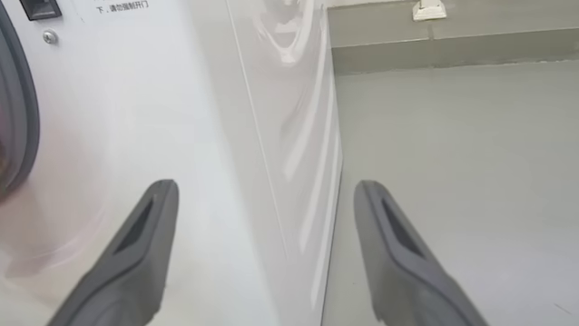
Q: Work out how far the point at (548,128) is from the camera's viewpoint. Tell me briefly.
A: Measured from the camera, the point at (548,128) is 83.5 cm away.
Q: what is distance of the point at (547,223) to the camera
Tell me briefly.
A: The point at (547,223) has a depth from the camera of 66.4 cm.
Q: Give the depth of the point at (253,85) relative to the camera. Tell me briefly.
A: Seen from the camera, the point at (253,85) lies at a depth of 30.5 cm.
